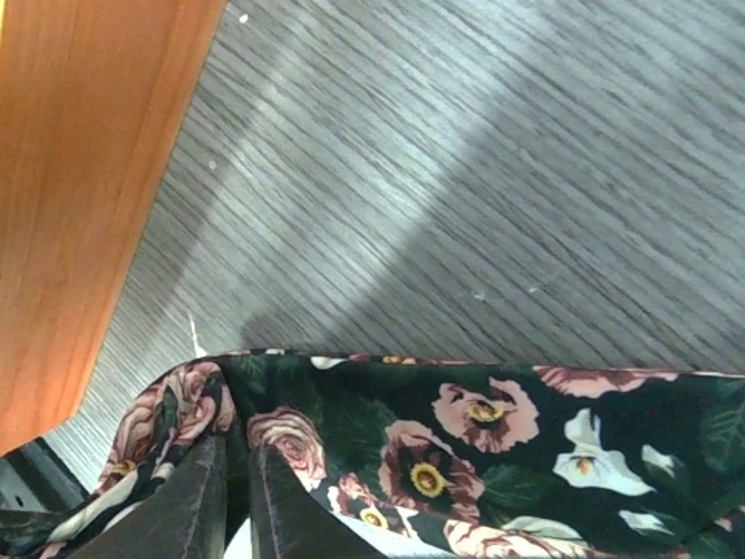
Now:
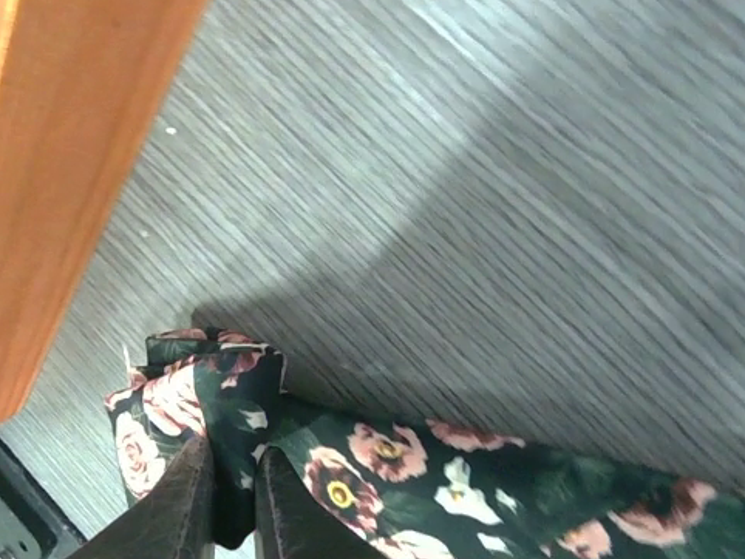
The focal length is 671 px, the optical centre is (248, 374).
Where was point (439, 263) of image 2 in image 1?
[622, 113]
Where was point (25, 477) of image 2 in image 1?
[82, 497]
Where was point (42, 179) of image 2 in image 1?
[86, 68]
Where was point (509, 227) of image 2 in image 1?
[740, 31]
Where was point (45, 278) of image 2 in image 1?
[96, 228]
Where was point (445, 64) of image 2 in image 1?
out of view
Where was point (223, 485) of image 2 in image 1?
moved
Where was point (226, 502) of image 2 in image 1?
moved
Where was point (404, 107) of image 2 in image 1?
out of view
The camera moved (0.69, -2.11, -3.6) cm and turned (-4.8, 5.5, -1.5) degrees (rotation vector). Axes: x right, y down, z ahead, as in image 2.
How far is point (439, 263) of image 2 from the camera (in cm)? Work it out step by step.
Same point in image 1: (622, 113)
Lens distortion: small
Corrected for the turn = (622, 113) rotated by (4.8, -5.5, 1.5) degrees = (560, 70)
Parallax in y = 70 − 263 = -193 px
Pixels from centre = 70 − 374 = -304 px
Depth = (focal length × move down − pixels from centre × move ahead) ÷ parallax = (671 × (-2.11) − (-304) × (-3.6)) ÷ (-193) = (-1415.81 − 1094.4) ÷ (-193) = -2510.21 ÷ (-193) = 13.0 cm
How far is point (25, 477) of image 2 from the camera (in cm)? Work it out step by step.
Same point in image 1: (82, 497)
Lens distortion: small
Corrected for the turn = (82, 497) rotated by (4.8, -5.5, 1.5) degrees = (12, 437)
Parallax in y = 437 − 477 = -40 px
Pixels from centre = 437 − 374 = 63 px
Depth = (focal length × move down − pixels from centre × move ahead) ÷ parallax = (671 × (-2.11) − 63 × (-3.6)) ÷ (-40) = (-1415.81 − (-226.8)) ÷ (-40) = -1189.01 ÷ (-40) = 29.7 cm
